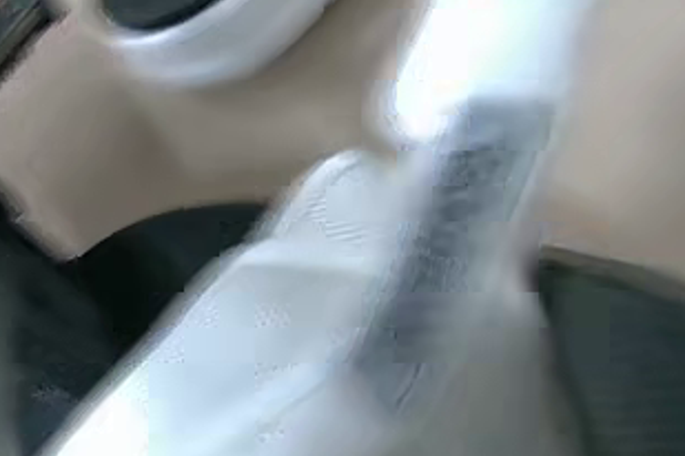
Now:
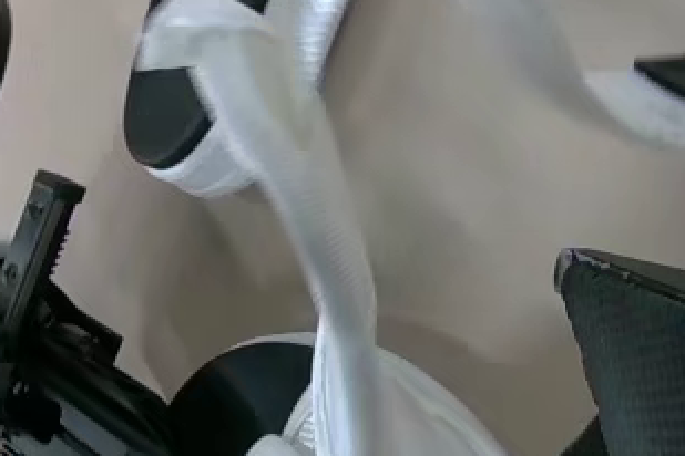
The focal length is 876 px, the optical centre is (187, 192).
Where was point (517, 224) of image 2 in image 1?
hidden
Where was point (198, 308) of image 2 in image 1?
[112, 205]
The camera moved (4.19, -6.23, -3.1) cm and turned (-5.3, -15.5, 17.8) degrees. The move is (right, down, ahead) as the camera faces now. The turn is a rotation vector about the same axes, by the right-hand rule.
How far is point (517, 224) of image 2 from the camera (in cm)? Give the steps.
Match in image 1: hidden, so can't triangulate
Depth by eye: about 19.2 cm
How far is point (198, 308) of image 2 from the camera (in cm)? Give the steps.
Match in image 1: (112, 205)
Lens distortion: small
Without the rotation = (112, 205) rotated by (5.3, 15.5, -17.8) degrees = (342, 110)
Disparity in y = 110 - 308 = -198 px
Pixels from centre = 110 - 192 = -82 px
Depth = (focal length * move down - pixels from centre * move ahead) / disparity = (876 * (-6.23) - (-82) * (-3.1)) / (-198) = (-5457.48 - 254.2) / (-198) = -5711.68 / (-198) = 28.8 cm
